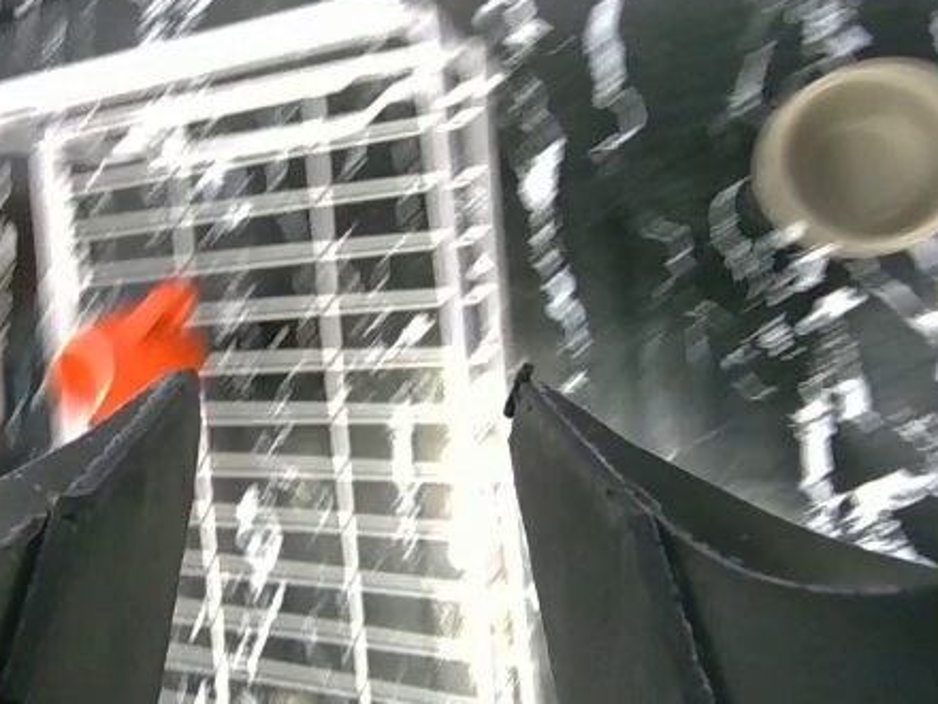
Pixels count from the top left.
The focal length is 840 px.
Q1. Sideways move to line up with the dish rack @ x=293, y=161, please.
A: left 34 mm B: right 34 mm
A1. A

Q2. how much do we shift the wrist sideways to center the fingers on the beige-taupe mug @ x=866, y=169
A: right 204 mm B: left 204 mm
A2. A

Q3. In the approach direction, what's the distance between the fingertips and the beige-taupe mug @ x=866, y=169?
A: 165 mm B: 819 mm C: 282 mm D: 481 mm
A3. A

